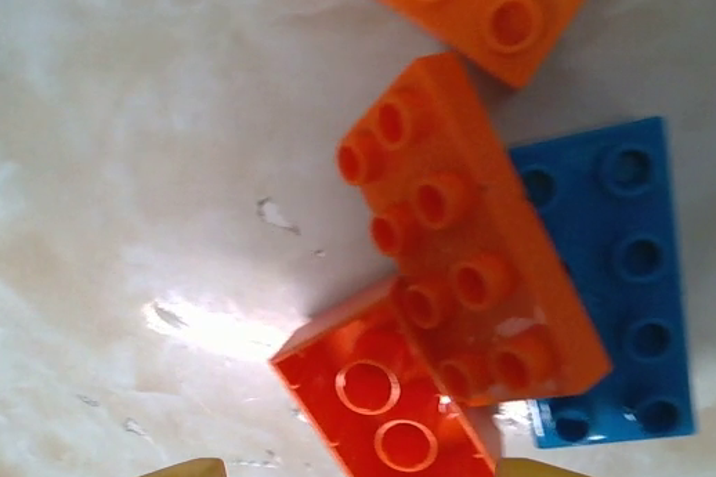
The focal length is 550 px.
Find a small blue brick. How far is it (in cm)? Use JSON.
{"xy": [597, 184], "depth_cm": 9.8}
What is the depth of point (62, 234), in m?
0.148
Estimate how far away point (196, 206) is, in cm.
13.7
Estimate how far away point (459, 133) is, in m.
0.093
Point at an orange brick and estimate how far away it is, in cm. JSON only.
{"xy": [487, 300], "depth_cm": 9.4}
